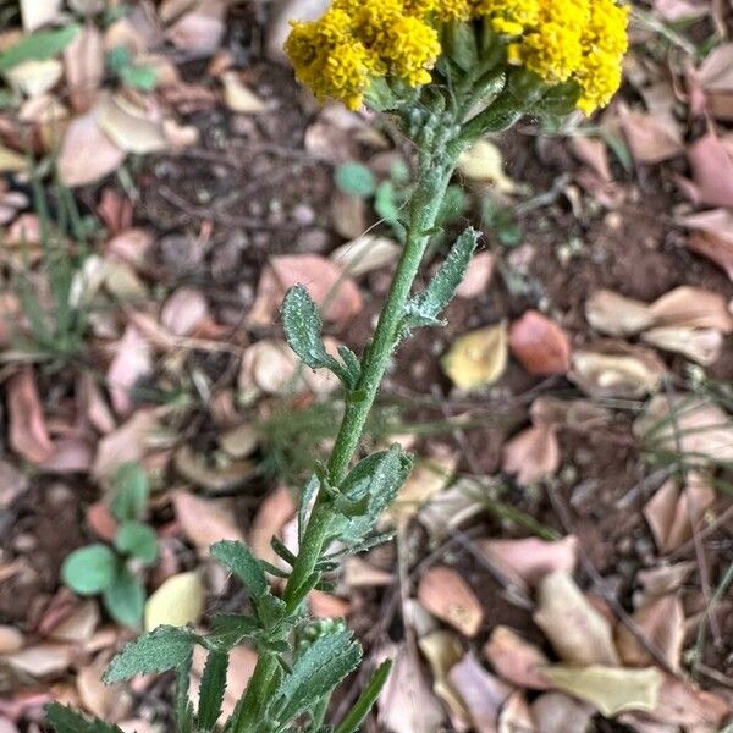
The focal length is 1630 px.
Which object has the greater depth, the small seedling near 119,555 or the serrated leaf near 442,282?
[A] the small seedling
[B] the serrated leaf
[A] the small seedling
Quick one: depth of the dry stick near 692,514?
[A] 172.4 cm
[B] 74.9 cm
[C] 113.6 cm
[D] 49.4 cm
[D] 49.4 cm
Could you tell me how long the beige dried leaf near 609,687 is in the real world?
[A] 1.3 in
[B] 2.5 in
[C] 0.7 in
[A] 1.3 in
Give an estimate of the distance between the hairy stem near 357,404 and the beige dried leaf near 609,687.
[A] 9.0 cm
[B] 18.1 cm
[B] 18.1 cm
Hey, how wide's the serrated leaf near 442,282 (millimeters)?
5 mm.
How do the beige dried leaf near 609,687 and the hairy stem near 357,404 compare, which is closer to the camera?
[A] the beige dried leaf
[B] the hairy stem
[B] the hairy stem
